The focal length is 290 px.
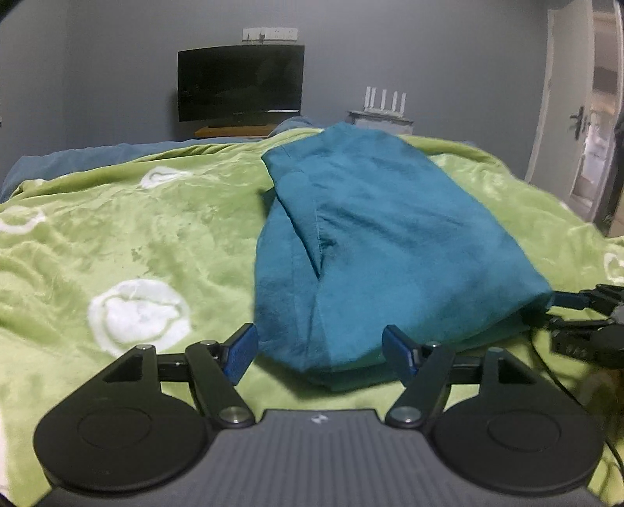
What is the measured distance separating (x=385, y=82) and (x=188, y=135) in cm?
137.1

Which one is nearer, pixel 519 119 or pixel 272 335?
pixel 272 335

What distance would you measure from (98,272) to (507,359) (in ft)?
1.227

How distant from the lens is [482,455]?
4.2 centimetres

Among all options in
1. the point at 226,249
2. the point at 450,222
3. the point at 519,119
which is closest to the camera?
the point at 450,222

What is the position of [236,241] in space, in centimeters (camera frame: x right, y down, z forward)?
(-9.8, -2.2, 35.0)

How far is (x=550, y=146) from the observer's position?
1733 millimetres

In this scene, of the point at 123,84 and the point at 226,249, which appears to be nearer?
the point at 226,249

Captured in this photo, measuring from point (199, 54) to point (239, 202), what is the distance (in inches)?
62.64

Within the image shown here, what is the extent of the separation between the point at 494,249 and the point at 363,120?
1747mm

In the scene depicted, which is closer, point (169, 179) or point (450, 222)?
point (450, 222)

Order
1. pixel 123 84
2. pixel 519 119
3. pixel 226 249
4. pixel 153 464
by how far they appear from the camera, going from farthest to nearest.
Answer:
1. pixel 519 119
2. pixel 123 84
3. pixel 226 249
4. pixel 153 464

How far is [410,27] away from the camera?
146.6cm

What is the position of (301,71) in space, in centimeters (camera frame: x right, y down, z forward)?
(-9.4, -113.8, 151.0)

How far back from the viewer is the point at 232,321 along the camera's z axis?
0.833ft

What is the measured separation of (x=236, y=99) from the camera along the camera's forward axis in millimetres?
1553

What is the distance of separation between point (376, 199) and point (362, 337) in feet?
0.532

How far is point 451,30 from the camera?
1462mm

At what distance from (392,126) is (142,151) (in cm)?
156.0

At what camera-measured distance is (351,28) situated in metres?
1.470

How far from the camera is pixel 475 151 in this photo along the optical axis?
0.747 m

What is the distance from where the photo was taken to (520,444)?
1.62 inches

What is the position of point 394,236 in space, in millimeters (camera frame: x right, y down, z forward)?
(70, -21, 259)
